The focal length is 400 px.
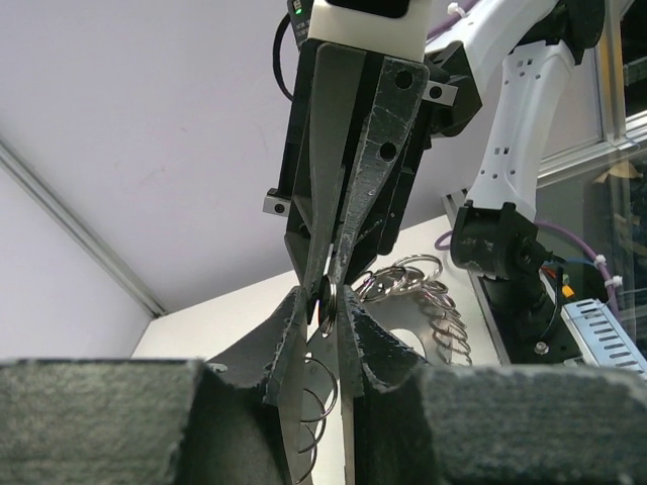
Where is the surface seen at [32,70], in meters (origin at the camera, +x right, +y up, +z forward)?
(-0.491, 0.297, 0.661)

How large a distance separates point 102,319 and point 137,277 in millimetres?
130

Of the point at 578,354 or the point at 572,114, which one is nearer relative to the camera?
the point at 578,354

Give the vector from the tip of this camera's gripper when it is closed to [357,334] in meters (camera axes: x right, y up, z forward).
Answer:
(0.008, -0.003, -0.053)

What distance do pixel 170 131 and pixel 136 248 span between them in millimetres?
304

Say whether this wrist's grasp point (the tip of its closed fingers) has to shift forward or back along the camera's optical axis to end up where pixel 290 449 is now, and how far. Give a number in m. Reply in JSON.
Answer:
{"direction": "back", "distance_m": 0.068}

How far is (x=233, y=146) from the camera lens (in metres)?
0.715

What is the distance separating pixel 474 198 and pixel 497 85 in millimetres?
305

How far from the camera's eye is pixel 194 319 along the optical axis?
83.2cm

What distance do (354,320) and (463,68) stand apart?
28.4 cm

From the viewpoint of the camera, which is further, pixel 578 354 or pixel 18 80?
pixel 18 80

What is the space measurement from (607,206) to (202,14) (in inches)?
25.97

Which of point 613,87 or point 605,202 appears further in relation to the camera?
point 613,87

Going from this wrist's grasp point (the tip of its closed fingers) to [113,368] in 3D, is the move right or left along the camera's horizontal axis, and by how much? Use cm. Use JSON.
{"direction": "left", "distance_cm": 1.8}

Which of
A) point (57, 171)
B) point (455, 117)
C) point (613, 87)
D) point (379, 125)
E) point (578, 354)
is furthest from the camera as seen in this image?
point (57, 171)

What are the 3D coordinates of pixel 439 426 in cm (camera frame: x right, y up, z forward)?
(0.9, -1.5, 3.2)

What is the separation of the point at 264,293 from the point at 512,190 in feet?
1.666

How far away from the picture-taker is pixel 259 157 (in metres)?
0.725

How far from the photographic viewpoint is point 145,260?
0.896 m

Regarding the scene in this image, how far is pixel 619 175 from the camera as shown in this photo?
0.603m

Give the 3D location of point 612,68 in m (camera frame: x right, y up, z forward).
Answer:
(0.439, 0.272, 0.597)

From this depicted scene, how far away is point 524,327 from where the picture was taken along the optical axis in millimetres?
461

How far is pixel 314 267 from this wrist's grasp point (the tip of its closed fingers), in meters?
0.014

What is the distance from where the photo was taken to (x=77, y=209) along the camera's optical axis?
2.722 feet

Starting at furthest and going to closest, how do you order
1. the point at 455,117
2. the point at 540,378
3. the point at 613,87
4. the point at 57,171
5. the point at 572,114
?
the point at 57,171 → the point at 572,114 → the point at 613,87 → the point at 455,117 → the point at 540,378

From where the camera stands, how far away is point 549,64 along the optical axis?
0.405m

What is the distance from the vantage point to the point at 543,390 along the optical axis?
0.033 m
